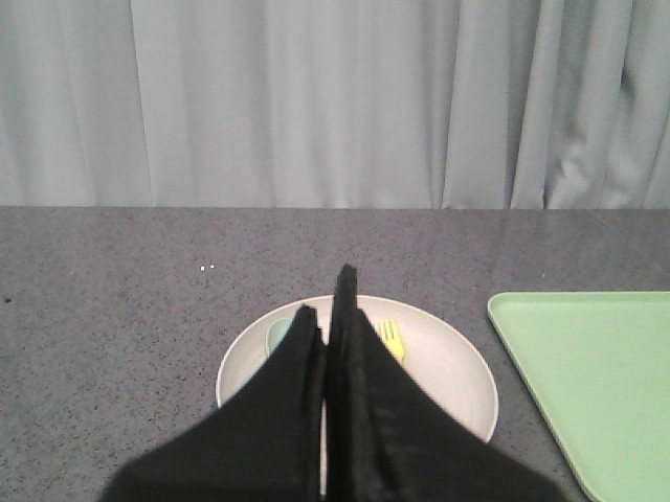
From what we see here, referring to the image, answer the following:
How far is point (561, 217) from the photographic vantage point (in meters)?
0.790

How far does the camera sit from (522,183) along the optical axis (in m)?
0.794

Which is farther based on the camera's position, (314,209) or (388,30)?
(314,209)

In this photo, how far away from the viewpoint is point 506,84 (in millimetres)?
717

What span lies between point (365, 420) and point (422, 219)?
0.709 metres

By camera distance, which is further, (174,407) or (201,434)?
(174,407)

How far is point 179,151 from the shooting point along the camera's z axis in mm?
741

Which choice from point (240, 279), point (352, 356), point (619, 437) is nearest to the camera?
point (352, 356)

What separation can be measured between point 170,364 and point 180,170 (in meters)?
0.360

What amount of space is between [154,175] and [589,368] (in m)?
0.610

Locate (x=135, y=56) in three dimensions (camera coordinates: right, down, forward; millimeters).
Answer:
(-264, -225, 681)

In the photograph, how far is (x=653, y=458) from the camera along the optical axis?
390 mm

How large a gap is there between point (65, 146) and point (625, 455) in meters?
0.749

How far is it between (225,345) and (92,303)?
0.167m

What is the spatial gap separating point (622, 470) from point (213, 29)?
64.3cm

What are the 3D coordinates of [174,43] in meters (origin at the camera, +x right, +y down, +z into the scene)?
(-0.211, -0.241, 0.676)

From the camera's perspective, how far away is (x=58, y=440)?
39.4 centimetres

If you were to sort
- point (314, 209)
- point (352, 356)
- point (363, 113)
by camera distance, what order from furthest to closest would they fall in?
point (314, 209) → point (363, 113) → point (352, 356)

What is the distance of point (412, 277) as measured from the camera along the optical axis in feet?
2.028

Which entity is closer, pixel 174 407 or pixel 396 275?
pixel 174 407

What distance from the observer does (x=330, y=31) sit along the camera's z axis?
2.237ft

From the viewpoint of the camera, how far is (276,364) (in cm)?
8.7

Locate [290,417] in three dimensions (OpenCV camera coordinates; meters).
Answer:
(-0.006, 0.025, 0.069)
